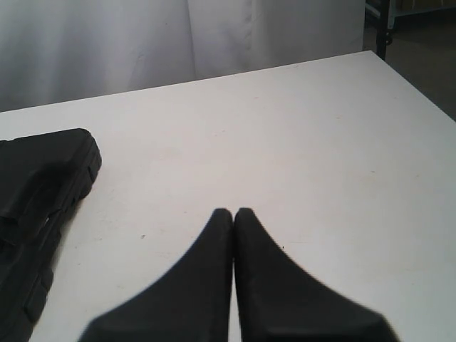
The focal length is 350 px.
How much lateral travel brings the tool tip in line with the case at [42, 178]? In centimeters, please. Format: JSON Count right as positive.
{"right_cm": -20.7}
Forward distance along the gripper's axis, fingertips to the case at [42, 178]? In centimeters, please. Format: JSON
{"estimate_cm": 26.8}
